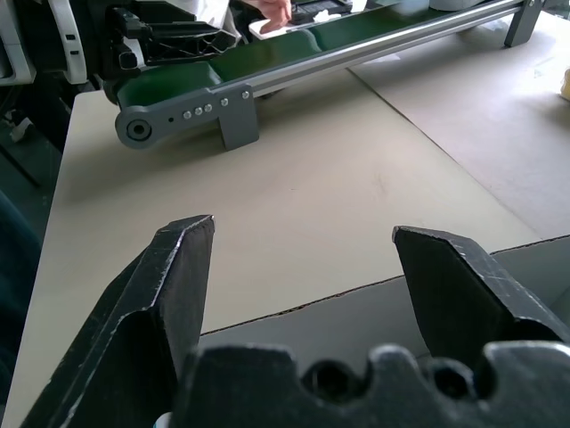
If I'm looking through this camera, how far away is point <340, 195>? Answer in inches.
Approximately 12.1 inches

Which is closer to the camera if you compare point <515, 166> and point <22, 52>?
Point <22, 52>

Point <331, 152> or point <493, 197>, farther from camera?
Point <331, 152>

